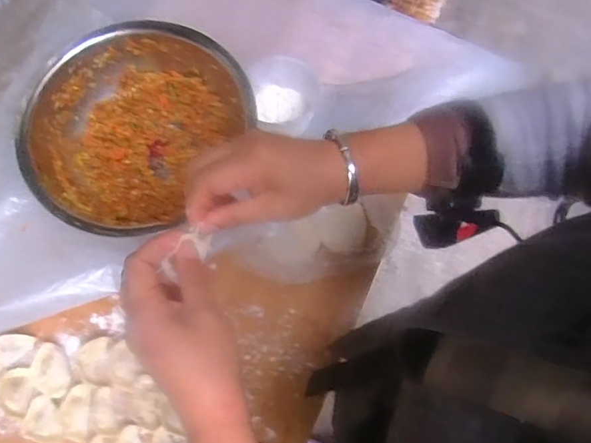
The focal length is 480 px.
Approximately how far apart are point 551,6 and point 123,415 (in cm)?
203.9

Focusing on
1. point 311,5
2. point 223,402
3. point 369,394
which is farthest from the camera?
point 311,5

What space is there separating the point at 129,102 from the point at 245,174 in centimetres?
38.2

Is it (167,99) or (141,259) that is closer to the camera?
(141,259)

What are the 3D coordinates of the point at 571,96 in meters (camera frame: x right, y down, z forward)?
(0.211, -0.097, 0.383)

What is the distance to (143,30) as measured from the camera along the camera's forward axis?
1.985ft

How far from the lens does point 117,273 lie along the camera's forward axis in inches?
22.49

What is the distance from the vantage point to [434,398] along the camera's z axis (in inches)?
10.64

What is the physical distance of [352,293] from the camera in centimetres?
61.5

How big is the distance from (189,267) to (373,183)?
15.7 cm

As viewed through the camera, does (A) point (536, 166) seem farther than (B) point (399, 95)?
No

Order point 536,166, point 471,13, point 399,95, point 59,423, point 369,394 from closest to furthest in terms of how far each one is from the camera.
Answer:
point 536,166 → point 369,394 → point 59,423 → point 399,95 → point 471,13

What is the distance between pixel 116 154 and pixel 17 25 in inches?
7.24

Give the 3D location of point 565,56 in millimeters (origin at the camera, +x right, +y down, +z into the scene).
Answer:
(989, -609, 1826)

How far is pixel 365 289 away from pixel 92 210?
1.158 ft

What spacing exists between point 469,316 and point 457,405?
54 mm

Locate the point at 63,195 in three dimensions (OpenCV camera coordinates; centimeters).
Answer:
(-27.8, -3.1, 56.1)

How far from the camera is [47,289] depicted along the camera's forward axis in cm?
55.6

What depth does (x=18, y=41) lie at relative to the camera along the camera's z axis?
54.5 cm

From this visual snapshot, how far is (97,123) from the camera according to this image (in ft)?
2.099

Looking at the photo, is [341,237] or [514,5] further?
[514,5]

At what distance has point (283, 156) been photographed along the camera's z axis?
35.6 centimetres

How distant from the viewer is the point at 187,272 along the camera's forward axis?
1.125 feet
